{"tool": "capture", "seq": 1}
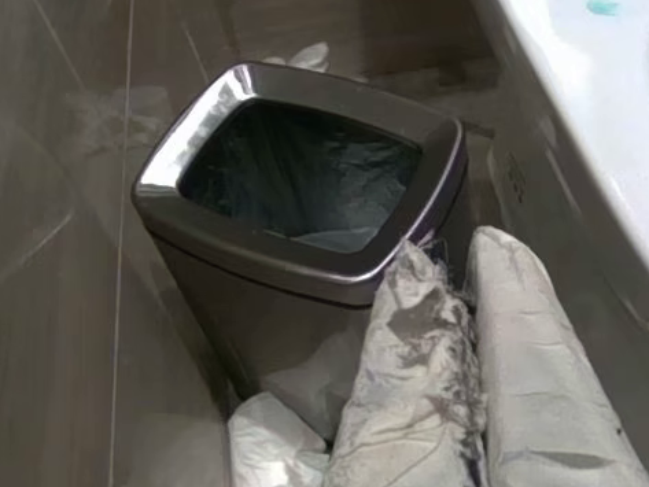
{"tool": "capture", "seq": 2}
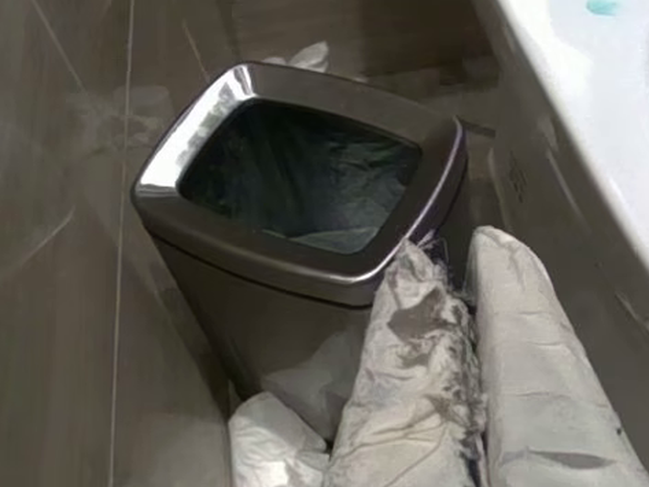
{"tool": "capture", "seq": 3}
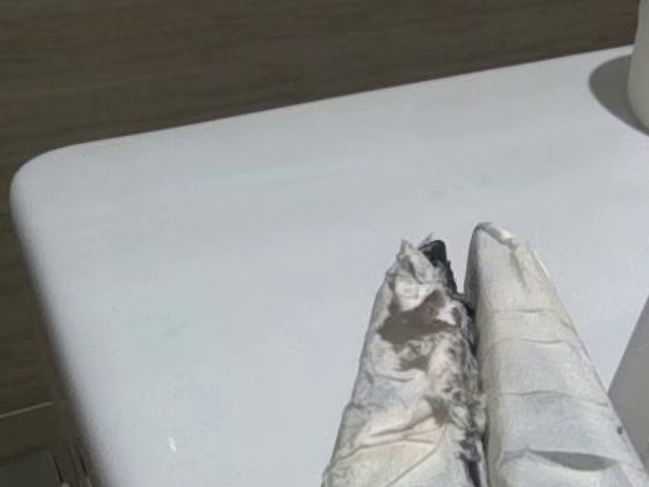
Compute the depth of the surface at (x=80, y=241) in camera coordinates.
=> 23.1 centimetres
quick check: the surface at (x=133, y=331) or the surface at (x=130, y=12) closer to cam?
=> The surface at (x=133, y=331)
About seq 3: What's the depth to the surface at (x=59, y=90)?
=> 39.4 centimetres
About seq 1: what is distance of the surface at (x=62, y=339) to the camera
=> 49.5 centimetres
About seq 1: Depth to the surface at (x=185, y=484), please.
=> 65.0 centimetres
